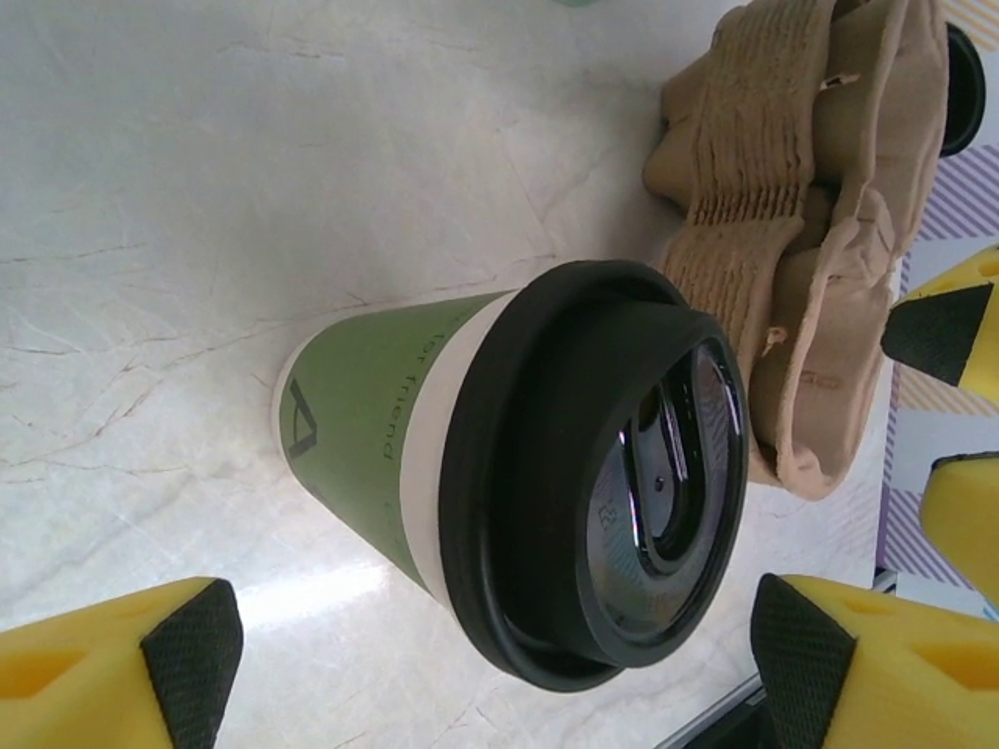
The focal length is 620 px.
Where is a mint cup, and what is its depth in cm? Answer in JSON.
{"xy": [533, 445], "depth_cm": 9.9}
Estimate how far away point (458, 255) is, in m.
0.24
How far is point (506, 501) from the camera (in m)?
0.10
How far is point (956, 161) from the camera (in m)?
0.61
